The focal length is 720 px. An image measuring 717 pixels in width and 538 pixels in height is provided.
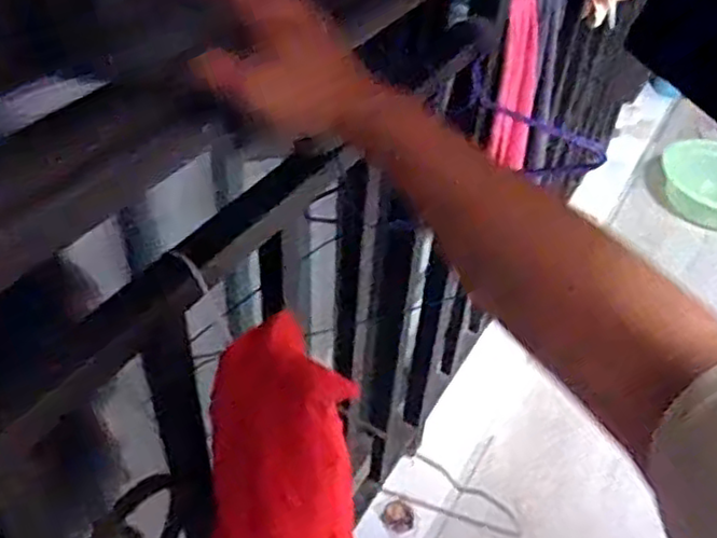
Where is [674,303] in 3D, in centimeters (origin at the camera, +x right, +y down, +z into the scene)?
(15.7, 1.6, 34.5)

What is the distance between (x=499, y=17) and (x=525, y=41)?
66mm

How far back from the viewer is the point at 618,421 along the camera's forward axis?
0.364m

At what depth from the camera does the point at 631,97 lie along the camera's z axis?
6.788 feet

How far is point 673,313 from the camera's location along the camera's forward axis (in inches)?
13.47

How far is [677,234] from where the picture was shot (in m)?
2.272

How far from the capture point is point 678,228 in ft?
7.347

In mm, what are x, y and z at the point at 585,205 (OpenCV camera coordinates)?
(739, -210, 2241)

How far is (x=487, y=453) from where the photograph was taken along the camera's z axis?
61.75 inches

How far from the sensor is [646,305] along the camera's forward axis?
1.140ft

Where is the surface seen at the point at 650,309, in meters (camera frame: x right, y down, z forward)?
(0.145, 0.019, 0.346)

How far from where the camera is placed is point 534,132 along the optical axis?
0.917m

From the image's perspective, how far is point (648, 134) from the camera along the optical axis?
209.0 centimetres

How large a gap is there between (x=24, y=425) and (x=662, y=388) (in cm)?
84.7
